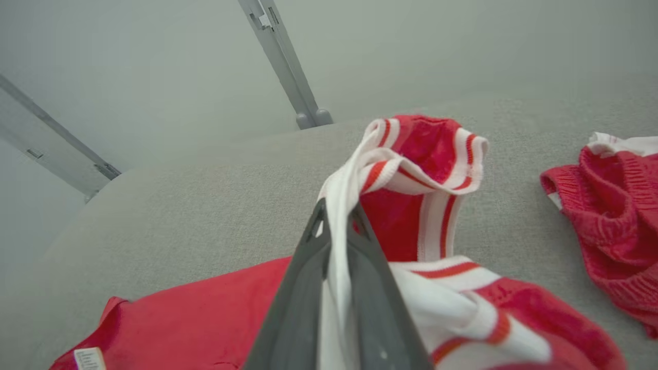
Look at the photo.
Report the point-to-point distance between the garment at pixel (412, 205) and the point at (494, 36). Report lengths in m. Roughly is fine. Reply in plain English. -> Around 0.58 m.
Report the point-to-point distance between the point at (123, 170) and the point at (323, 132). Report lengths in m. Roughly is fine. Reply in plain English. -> Around 1.19 m.
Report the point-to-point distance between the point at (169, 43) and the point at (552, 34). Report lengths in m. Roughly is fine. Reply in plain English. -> Around 0.89 m.
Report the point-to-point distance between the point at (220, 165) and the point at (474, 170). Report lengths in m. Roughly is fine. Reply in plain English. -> Around 0.41 m.
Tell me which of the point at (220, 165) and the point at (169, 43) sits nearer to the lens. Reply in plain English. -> Pretty sure it's the point at (220, 165).
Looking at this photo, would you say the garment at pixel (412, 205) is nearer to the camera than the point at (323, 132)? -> yep
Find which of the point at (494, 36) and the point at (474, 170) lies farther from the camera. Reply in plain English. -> The point at (494, 36).
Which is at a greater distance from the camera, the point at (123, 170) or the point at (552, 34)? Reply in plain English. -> The more distant is the point at (123, 170).
